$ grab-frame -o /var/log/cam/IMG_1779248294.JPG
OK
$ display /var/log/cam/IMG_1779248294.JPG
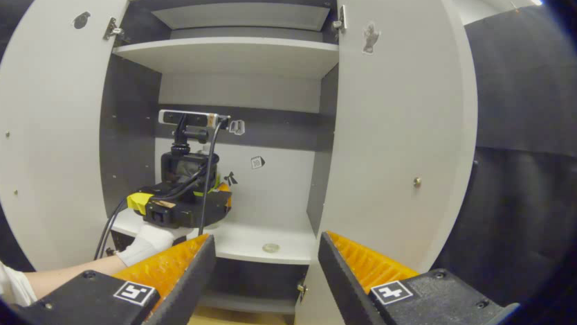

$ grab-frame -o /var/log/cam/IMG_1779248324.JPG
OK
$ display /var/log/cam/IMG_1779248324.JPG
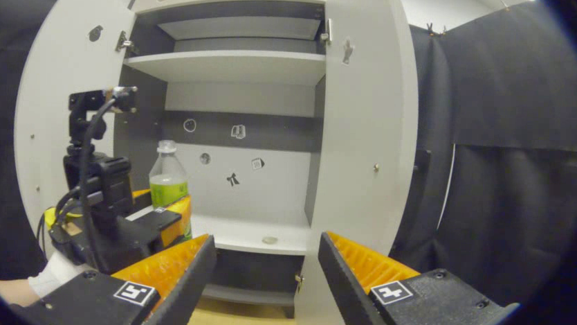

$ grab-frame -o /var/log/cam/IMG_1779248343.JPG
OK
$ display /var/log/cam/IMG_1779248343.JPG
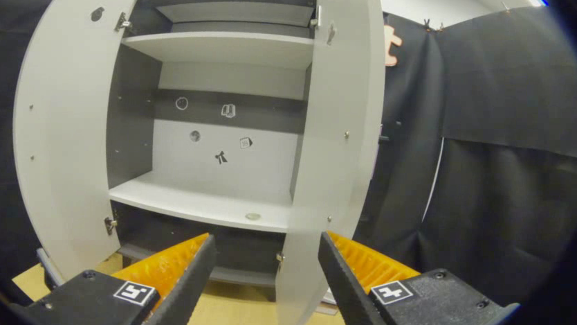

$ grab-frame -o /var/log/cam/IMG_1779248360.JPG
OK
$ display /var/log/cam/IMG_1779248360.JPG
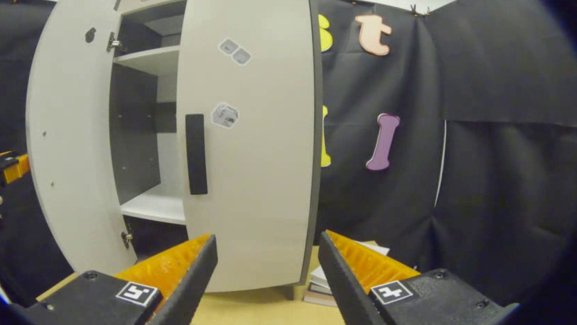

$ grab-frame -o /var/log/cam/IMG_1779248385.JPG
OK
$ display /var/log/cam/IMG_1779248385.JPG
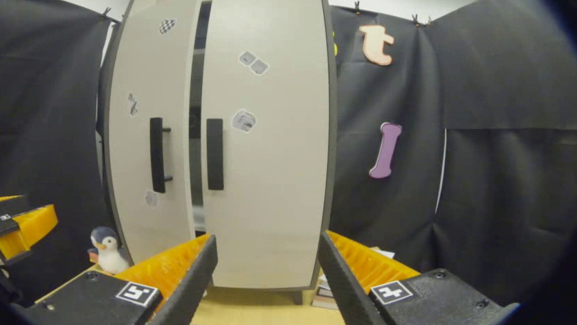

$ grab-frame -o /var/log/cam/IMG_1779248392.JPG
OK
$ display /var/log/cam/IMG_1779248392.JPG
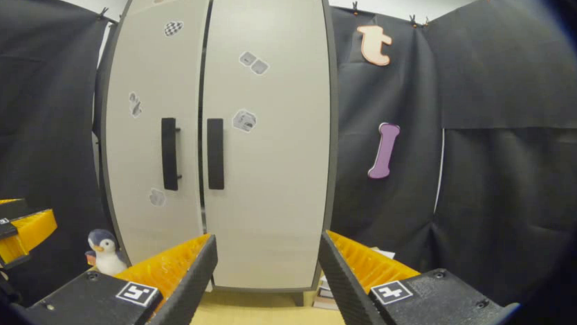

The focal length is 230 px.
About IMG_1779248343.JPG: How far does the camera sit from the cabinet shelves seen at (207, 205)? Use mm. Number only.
552
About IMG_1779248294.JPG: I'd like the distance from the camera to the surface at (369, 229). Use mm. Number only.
228
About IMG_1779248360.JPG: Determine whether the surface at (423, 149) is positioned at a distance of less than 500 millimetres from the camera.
no
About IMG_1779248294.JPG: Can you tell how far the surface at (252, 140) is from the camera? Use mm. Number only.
632
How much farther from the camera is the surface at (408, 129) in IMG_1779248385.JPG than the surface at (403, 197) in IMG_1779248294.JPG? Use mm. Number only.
802
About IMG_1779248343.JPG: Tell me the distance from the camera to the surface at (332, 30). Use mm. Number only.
275
